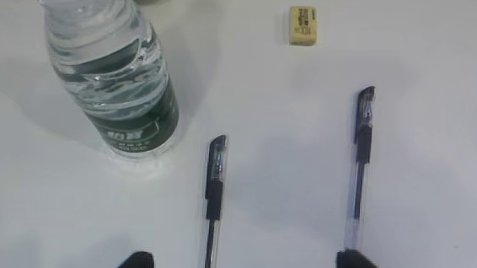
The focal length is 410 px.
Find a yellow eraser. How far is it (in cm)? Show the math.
Location: (303, 25)
Opposite edges: (303, 6), (303, 45)
Apparent span = 45 - 6 = 39 px
Actual span ≈ 3.5 cm
Depth = focal length * actual span / apparent span = 410 * 3.5 / 39 = 36.8 cm
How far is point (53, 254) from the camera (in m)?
0.299
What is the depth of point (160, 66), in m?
0.236
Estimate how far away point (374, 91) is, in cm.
35.0
